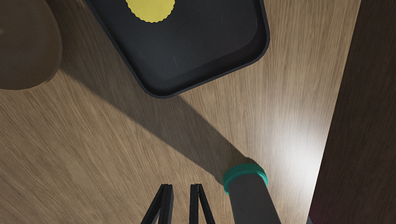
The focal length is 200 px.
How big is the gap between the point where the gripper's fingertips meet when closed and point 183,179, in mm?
324

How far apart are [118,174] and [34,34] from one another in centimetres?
26.6

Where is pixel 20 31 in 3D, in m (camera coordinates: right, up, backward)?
(-0.213, 0.097, -0.244)

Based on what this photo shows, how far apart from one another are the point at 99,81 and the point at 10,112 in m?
0.15

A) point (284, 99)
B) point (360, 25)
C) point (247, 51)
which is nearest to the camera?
point (247, 51)

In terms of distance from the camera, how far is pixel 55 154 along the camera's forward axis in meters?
0.35

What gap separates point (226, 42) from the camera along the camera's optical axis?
10.49 inches

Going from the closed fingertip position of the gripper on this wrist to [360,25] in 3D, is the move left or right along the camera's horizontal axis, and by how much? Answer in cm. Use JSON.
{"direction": "right", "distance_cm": 49.2}

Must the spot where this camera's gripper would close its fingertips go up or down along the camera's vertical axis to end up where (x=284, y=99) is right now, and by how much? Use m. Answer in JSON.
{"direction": "up", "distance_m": 0.061}

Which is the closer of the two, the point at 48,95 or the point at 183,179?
the point at 48,95

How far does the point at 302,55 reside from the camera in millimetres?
286

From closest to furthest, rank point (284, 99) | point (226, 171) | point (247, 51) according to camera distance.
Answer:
point (247, 51) → point (284, 99) → point (226, 171)

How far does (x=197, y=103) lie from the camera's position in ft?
1.04

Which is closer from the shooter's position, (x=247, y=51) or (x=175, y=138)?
(x=247, y=51)

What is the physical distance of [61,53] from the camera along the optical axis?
0.23m

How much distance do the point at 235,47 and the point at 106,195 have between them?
390 millimetres

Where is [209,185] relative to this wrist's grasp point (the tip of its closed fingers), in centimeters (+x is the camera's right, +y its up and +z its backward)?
(3.3, -11.7, -32.6)

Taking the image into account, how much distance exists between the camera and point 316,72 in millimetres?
302

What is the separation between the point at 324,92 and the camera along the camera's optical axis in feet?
1.05

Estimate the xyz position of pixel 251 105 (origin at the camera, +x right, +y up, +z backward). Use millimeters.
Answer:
(86, 10, -327)

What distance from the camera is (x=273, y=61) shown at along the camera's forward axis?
289mm

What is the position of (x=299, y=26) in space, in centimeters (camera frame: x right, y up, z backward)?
(13.3, 11.2, -26.5)

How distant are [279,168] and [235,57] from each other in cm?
25.8

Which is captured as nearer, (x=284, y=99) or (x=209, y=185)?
(x=284, y=99)

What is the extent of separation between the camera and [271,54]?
283 millimetres

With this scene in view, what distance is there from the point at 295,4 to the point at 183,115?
216 mm

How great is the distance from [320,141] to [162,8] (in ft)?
1.16
